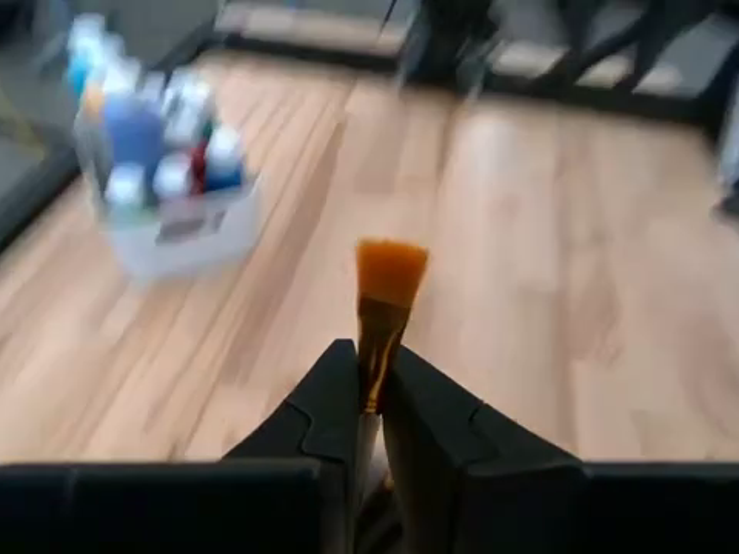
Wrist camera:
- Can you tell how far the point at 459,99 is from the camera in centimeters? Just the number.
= 72.4
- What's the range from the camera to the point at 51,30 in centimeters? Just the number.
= 265.8
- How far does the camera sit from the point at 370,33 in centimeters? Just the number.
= 81.7
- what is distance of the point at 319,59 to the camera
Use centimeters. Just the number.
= 74.9
